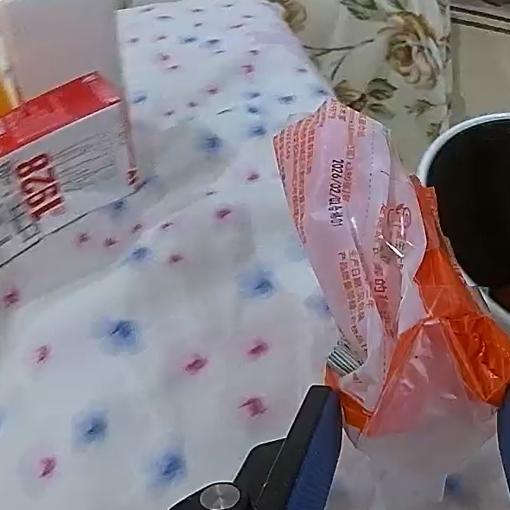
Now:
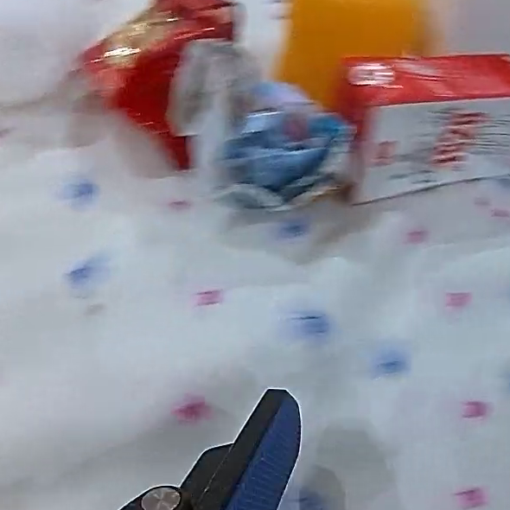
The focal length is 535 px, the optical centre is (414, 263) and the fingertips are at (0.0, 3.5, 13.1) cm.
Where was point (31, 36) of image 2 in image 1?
out of view
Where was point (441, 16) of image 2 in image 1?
[10, 70]
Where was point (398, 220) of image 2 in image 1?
out of view
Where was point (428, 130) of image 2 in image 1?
[4, 191]
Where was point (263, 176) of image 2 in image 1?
out of view
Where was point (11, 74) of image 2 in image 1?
out of view
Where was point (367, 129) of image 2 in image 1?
out of view
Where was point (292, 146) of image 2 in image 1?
out of view
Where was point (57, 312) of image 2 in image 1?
out of view
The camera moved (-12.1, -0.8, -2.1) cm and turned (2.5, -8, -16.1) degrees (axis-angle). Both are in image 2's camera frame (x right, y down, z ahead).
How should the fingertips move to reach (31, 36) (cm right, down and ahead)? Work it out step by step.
Match in image 1: out of view, so can't triangulate
Depth ≈ 16.3 cm
Right of the camera ≈ -15.7 cm
Down from the camera ≈ -9.3 cm
Offset = (right, down, depth) - fingertips = (-15.7, -9.3, 16.3) - (0.0, 3.5, 13.1) = (-15.7, -12.8, 3.2) cm
Between the fingers? no
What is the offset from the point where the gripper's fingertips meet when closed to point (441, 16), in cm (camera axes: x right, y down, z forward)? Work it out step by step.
Match in image 1: (10, 70)
Lens distortion: too large to triangulate
Depth ≈ 20.0 cm
Right of the camera ≈ 1.1 cm
Down from the camera ≈ -10.0 cm
Offset = (right, down, depth) - fingertips = (1.1, -10.0, 20.0) - (0.0, 3.5, 13.1) = (1.1, -13.5, 6.9) cm
Between the fingers? no
